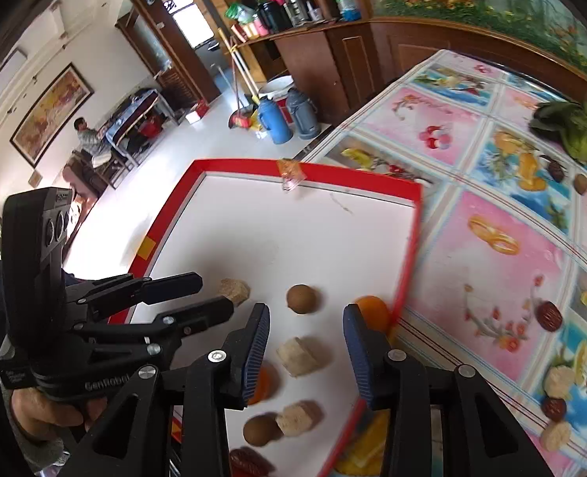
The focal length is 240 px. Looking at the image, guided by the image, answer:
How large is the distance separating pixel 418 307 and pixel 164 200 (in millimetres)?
2252

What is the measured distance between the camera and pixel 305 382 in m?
0.148

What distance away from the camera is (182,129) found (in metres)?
2.807

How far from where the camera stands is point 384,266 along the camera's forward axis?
173 mm

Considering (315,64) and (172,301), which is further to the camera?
(315,64)

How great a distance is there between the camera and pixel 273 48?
154.6cm

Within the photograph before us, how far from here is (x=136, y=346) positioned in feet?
0.294

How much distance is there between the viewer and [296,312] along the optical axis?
16.6 cm

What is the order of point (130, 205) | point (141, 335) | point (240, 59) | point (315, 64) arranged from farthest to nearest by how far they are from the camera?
point (130, 205) > point (240, 59) > point (315, 64) > point (141, 335)

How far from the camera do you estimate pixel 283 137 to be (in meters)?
1.636

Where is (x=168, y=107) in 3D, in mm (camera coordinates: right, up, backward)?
(-1864, 1934, -2849)

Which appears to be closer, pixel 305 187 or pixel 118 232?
pixel 305 187

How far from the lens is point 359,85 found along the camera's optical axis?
1.192 metres

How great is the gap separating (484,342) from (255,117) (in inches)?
84.55

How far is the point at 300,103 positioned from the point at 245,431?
1.572m

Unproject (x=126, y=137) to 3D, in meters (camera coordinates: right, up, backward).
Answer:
(-2.534, 1.541, -2.773)

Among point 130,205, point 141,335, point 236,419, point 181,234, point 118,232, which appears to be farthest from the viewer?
point 130,205

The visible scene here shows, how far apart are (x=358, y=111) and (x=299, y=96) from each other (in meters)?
1.287

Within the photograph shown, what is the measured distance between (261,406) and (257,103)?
2.193 meters

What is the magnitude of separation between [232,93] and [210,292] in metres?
3.437

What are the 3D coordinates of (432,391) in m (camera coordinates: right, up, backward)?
(0.046, -0.051, -0.059)

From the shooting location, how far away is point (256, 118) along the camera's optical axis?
1.892m

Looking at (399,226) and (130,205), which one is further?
(130,205)
